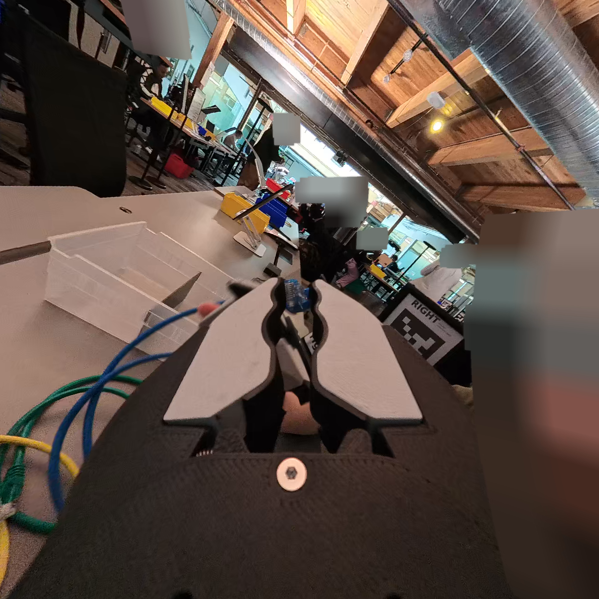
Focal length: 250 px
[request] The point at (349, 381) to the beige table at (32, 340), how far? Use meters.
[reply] About 0.417 m.
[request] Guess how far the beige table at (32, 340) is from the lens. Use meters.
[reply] About 0.309 m.
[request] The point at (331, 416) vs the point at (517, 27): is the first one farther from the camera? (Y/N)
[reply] N.
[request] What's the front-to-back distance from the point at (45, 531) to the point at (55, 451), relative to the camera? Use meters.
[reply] About 0.032 m.
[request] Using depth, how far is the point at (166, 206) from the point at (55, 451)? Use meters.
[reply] About 1.001 m.
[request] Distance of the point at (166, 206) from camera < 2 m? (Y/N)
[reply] Y.
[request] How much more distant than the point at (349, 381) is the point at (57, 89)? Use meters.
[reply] About 0.594 m.
